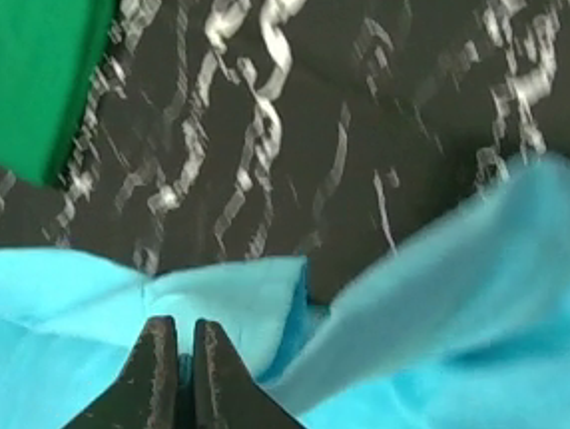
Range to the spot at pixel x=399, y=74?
36cm
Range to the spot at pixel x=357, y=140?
37cm
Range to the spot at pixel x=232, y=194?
41cm
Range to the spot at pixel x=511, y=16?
33cm
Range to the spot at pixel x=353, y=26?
38cm
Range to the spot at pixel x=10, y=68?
53cm
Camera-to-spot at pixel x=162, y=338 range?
13cm
